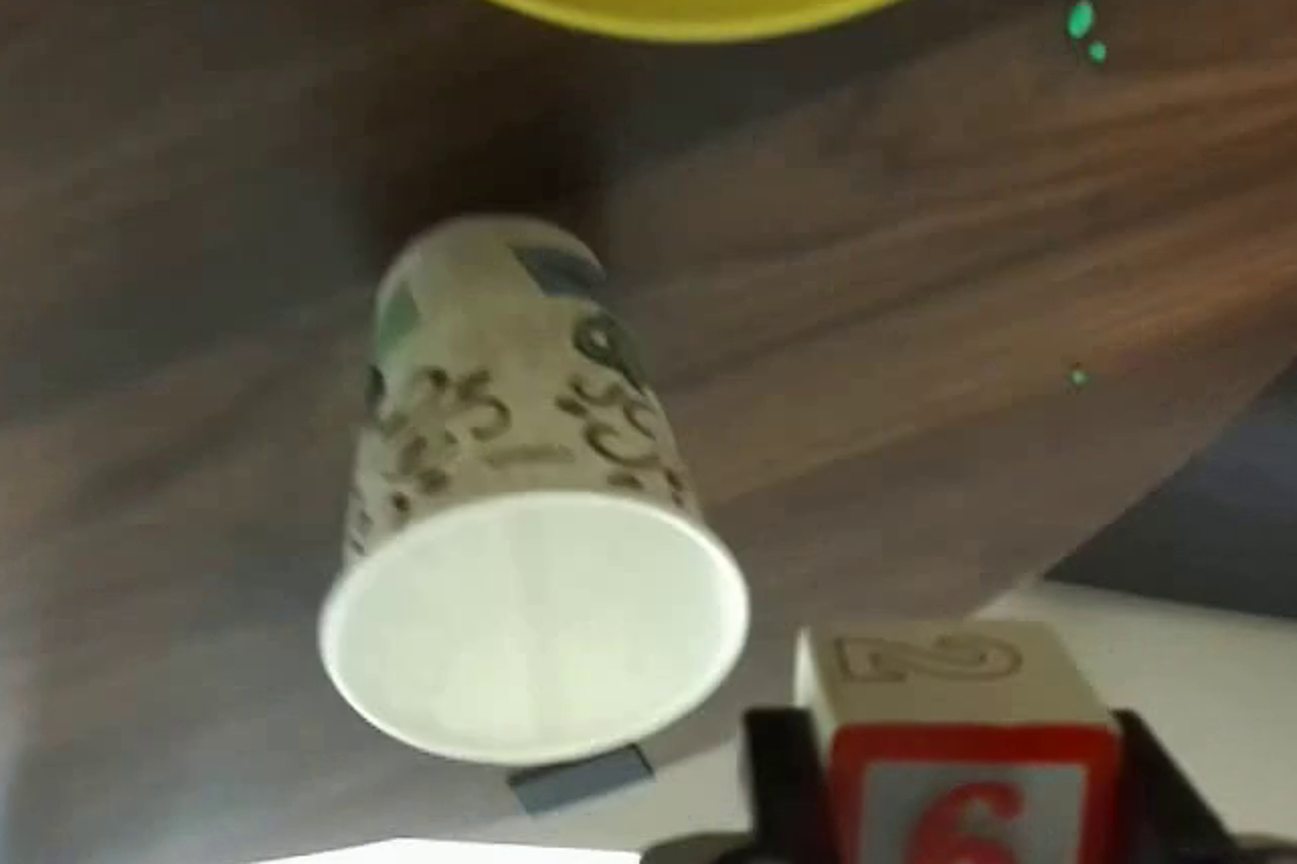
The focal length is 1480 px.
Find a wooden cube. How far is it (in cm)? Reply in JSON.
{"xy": [966, 725], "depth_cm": 14.7}
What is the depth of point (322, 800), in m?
0.557
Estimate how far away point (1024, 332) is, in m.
0.430
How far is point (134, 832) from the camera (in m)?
0.555
